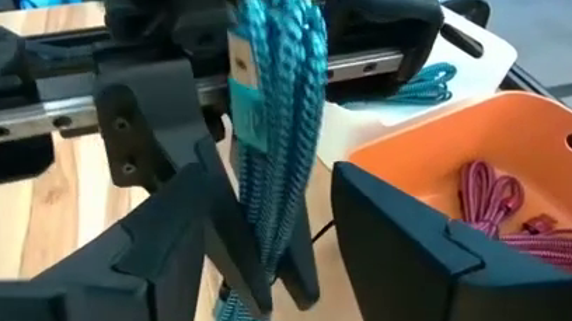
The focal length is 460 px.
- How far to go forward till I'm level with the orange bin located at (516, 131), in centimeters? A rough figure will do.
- Approximately 25 centimeters
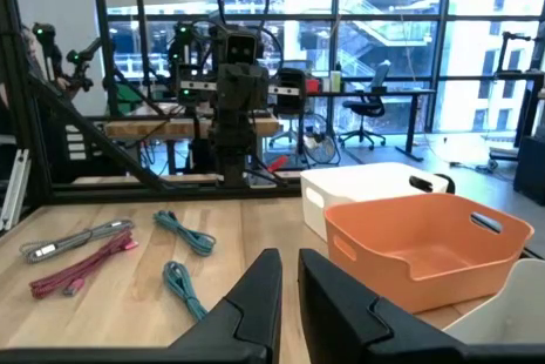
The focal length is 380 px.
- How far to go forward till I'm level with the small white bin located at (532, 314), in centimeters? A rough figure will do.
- Approximately 18 centimeters
